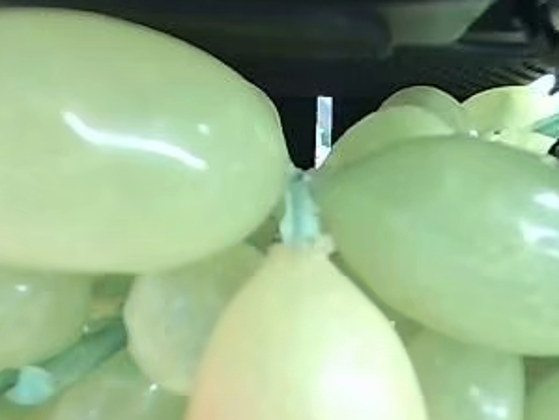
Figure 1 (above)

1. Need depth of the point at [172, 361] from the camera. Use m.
0.069
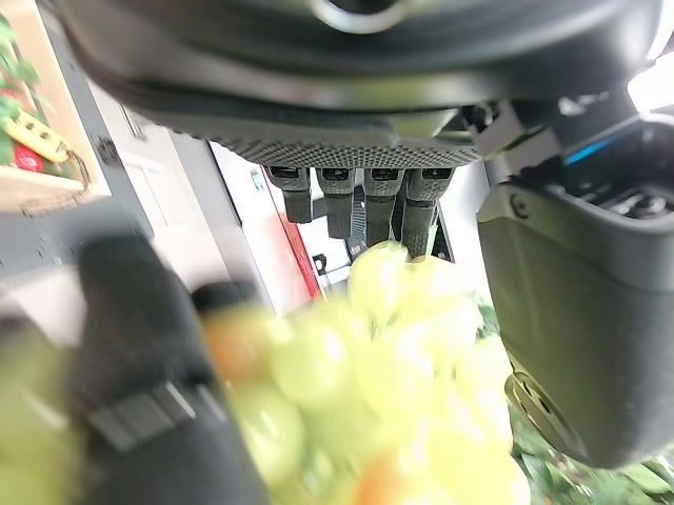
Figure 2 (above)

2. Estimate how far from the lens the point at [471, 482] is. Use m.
0.094
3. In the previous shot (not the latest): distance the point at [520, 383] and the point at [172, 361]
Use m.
0.043
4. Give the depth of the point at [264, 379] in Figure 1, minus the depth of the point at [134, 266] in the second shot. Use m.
-0.029
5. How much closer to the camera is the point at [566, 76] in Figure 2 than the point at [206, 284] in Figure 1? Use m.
0.021
